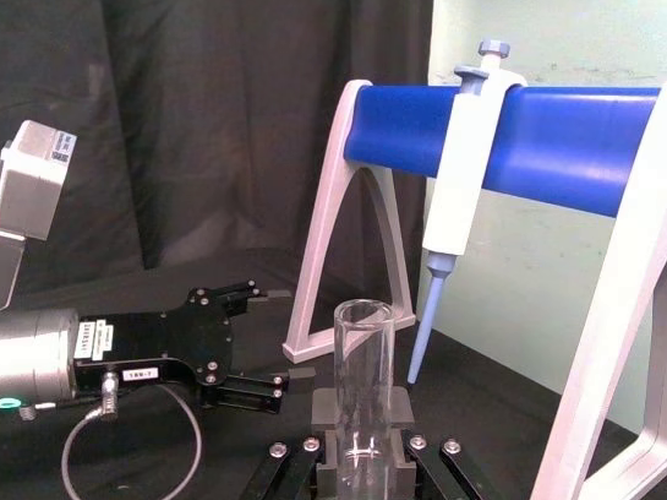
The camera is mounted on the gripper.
Question: I want to know how far the tube at (364,363) is from the camera.
Answer: about 5.3 in

Question: I want to know how far the surface at (196,74) is from the camera.
Answer: about 26.9 in

Question: I want to know how far the surface at (217,431) is from the camera.
Answer: about 15.6 in

